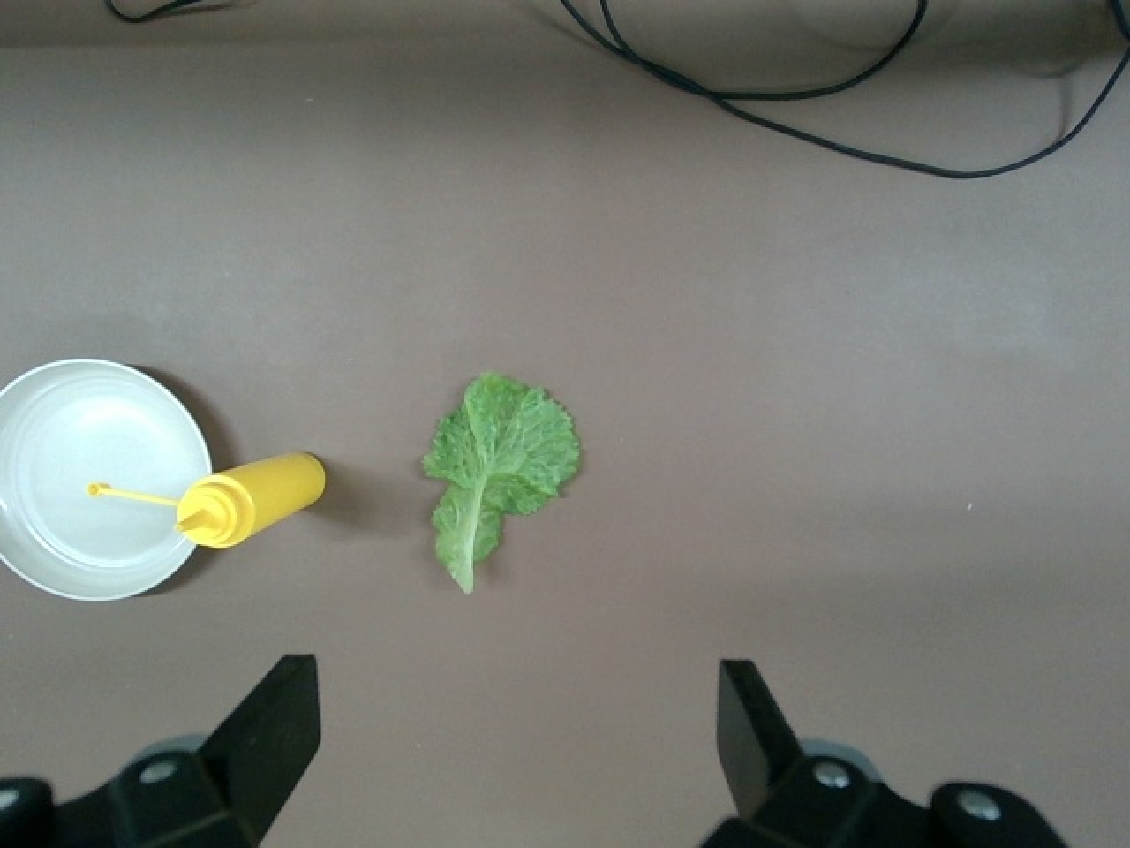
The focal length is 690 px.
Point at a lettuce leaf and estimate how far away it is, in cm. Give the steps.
Location: (507, 449)
Edges: (434, 527), (550, 399)
Apparent size = √((550 − 434)² + (527 − 399)²) = 173 px
True size ≈ 14.2 cm
Depth = focal length × true size ÷ apparent size = 690 × 14.2 ÷ 173 = 56.6 cm
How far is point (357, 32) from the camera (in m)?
0.551
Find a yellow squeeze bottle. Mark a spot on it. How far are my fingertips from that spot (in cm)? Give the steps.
Where the fingertips would meet: pixel (524, 675), depth ≈ 16.4 cm
Yellow squeeze bottle: pixel (225, 507), depth ≈ 42.3 cm
Ahead = object depth − fingertip depth = 42.3 − 16.4 = 25.9 cm
Right of the fingertips ≈ -20.3 cm
Down from the fingertips ≈ -0.9 cm
Total distance = √(ahead² + right² + down²) = √(25.9² + (-20.3)² + (-0.9)²) = 32.9 cm
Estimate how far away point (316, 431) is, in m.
0.572
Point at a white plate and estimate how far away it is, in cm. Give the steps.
Location: (83, 423)
Edges: (105, 363), (105, 599)
Apparent size = 599 − 363 = 236 px
True size ≈ 19.5 cm
Depth = focal length × true size ÷ apparent size = 690 × 19.5 ÷ 236 = 57.0 cm
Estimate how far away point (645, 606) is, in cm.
58.0
